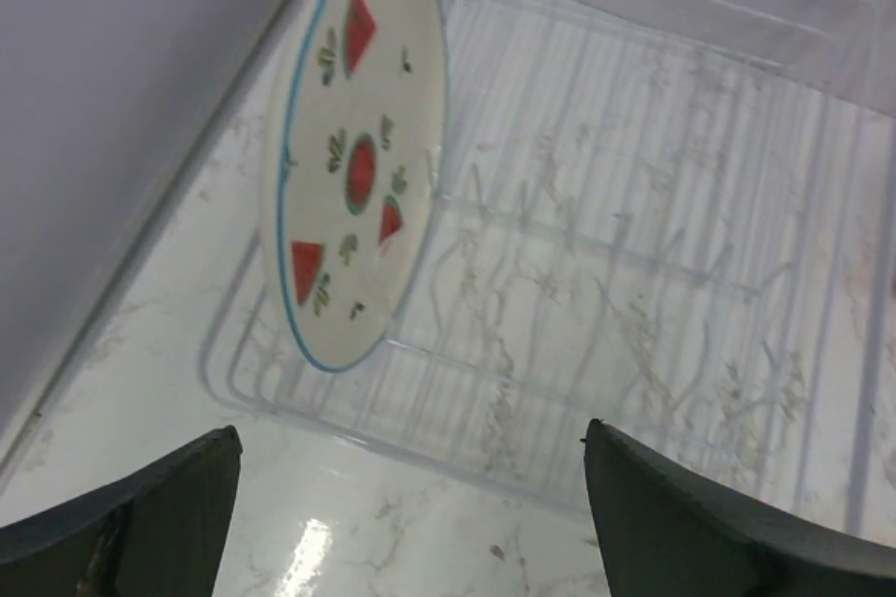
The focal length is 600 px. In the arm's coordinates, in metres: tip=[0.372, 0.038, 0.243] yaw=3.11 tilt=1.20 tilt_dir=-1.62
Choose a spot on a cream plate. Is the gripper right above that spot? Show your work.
Cream plate: pixel (355, 118)
Spot straight below the gripper: (400, 515)
Offset right in the image ≈ -0.024 m
Offset up in the image ≈ 0.172 m
Image right, in the arm's axes = (cos(yaw), sin(yaw)) = (cos(3.11), sin(3.11)) = (-1.000, 0.032)
Image up, in the arm's axes = (-sin(yaw), cos(yaw)) = (-0.032, -1.000)
Move = offset right × image right + offset up × image up = -0.024 × (-1.000, 0.032) + 0.172 × (-0.032, -1.000) = (0.018, -0.173) m
Goal = tip + move = (0.372, 0.038) + (0.018, -0.173) = (0.390, -0.135) m
Length of the move = √(0.018² + (-0.173)²) = 0.174 m
Lined up (within 0.02 m)? 0.174 ≥ 0.02, so no
